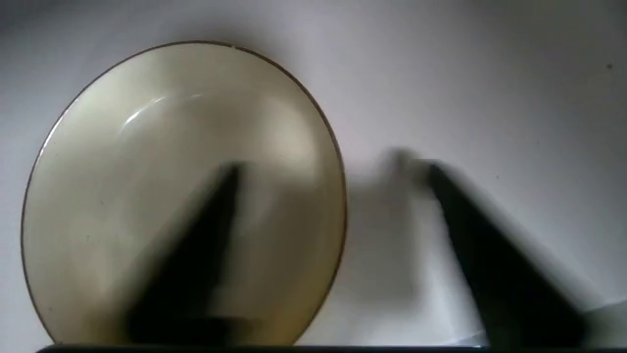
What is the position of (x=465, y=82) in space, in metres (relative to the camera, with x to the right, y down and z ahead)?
(0.071, -0.043, 0.149)

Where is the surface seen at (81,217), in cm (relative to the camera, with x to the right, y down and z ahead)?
(-11.2, 2.0, 15.4)

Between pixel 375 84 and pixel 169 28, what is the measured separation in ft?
0.430

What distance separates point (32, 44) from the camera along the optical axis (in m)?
0.215

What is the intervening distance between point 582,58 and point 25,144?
0.313m

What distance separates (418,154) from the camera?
0.149 m

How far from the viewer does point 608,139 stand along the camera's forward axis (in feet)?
0.457

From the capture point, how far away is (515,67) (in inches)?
5.83

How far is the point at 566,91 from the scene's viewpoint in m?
0.145

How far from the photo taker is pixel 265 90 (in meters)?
0.148

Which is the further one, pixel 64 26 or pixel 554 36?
pixel 64 26

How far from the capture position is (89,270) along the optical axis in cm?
14.9

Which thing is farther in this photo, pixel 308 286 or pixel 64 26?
pixel 64 26

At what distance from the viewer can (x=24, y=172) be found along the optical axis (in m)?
0.198

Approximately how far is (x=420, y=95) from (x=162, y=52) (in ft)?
0.404

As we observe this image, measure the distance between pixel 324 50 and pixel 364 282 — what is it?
0.384 feet

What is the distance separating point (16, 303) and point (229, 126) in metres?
0.162

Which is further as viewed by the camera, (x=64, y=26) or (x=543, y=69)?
(x=64, y=26)

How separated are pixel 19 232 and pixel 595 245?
0.980 ft

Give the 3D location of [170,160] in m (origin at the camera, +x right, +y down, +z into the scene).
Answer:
(-0.071, -0.008, 0.160)

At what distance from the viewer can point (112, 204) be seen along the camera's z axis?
0.522ft
